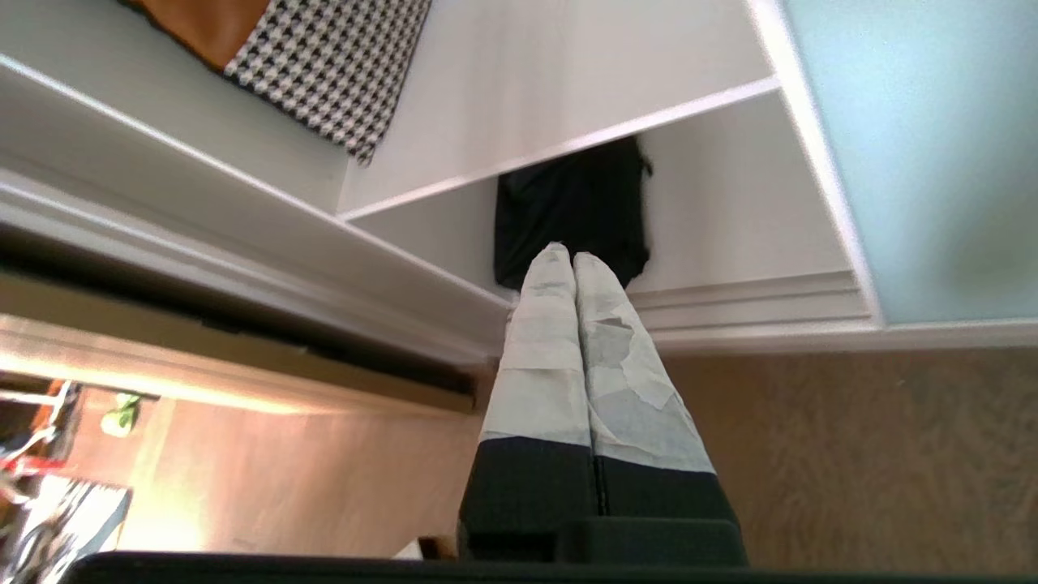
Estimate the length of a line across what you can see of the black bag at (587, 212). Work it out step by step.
Physical size ≈ 30.7 cm
Opposite edges: (495, 216), (641, 211)
Apparent size = √((641 - 495)² + (216 - 211)²) = 146 px
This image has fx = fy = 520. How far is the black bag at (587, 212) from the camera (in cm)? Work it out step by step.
Depth = focal length × physical size / apparent size = 520 × 30.7 / 146 = 109.3 cm
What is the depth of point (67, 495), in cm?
261.7
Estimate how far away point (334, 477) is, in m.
1.45
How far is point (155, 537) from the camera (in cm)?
194.7
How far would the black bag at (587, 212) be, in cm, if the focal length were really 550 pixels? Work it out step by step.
Depth = focal length × physical size / apparent size = 550 × 30.7 / 146 = 115.7 cm
